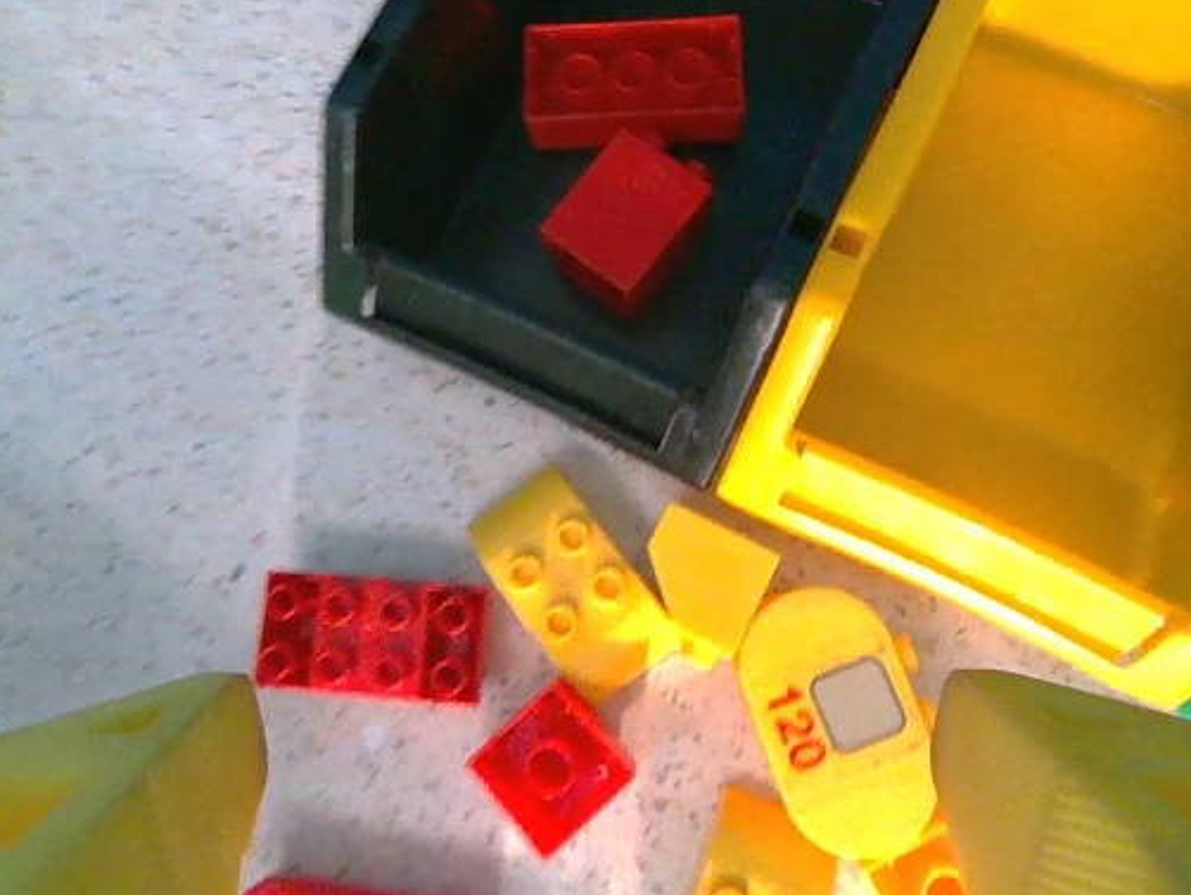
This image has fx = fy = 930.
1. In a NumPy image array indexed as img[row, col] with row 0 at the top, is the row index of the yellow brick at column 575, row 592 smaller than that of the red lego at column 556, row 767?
Yes.
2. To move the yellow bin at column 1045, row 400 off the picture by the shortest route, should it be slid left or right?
Right.
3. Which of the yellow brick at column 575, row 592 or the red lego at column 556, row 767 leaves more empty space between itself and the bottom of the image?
The yellow brick.
